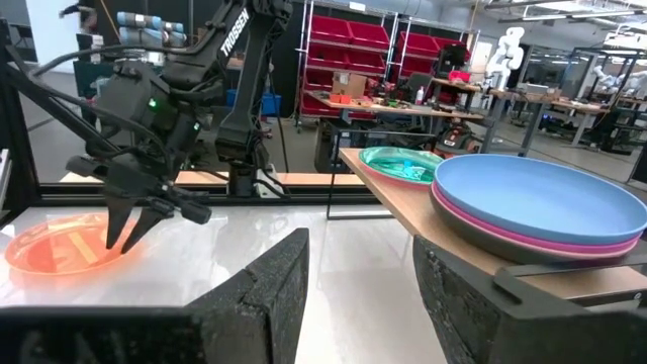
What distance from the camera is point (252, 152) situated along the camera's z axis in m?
0.616

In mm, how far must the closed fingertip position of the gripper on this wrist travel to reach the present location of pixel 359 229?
509

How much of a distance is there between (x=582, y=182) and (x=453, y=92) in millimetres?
3520

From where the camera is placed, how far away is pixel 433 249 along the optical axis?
88mm

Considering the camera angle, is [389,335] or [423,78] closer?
[389,335]

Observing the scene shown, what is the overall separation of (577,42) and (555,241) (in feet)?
18.233

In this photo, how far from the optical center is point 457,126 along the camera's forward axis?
3109mm

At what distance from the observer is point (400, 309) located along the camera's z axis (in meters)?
0.435

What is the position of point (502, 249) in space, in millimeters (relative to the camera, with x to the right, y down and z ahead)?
(158, 58, 289)

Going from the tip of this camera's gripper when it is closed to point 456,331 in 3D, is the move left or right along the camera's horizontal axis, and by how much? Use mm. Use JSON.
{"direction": "right", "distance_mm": 20}

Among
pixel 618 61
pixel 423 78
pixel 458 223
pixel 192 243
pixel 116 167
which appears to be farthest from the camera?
pixel 618 61

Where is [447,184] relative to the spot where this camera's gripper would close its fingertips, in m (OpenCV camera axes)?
(0.128, -0.017, 0.262)

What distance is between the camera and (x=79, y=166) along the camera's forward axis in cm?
38.7

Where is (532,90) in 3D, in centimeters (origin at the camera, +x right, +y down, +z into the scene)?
(207.5, -93.1, 325.6)

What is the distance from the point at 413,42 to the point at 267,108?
6.780 feet

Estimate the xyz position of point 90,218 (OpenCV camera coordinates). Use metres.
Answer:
(-0.377, 0.057, 0.522)

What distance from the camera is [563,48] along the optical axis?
4.412 m

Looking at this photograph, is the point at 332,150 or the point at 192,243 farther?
the point at 332,150

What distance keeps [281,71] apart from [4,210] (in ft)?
11.350

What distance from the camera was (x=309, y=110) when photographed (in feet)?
11.432

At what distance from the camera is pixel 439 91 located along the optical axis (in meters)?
3.522

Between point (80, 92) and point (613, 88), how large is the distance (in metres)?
5.990

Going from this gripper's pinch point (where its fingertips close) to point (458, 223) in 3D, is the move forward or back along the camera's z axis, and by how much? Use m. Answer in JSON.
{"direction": "forward", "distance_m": 0.207}

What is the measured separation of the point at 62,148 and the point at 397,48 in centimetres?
368.8

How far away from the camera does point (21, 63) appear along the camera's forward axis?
18.43 inches

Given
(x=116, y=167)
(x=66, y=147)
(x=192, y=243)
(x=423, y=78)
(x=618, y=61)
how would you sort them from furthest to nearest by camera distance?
(x=618, y=61)
(x=423, y=78)
(x=66, y=147)
(x=192, y=243)
(x=116, y=167)

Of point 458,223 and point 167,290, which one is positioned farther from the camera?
point 167,290
